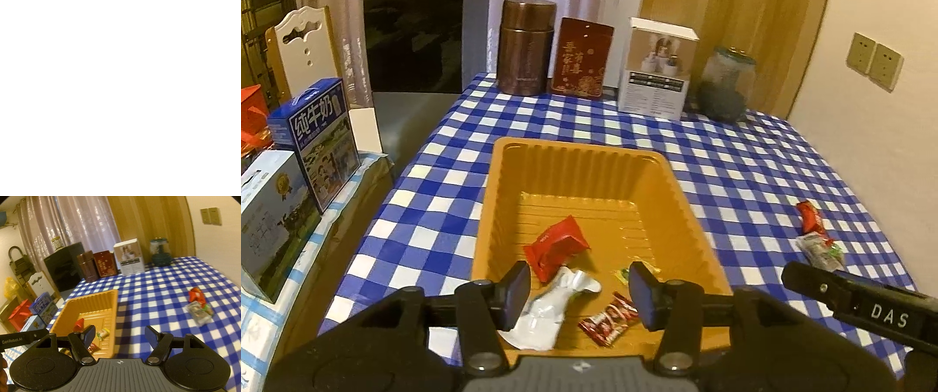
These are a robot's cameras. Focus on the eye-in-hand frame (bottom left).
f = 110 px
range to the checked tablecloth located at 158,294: 41.4 centimetres
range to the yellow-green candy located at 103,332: 31.5 centimetres
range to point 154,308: 35.6 centimetres
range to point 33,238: 135.7 centimetres
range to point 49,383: 3.3 centimetres
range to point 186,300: 34.0 centimetres
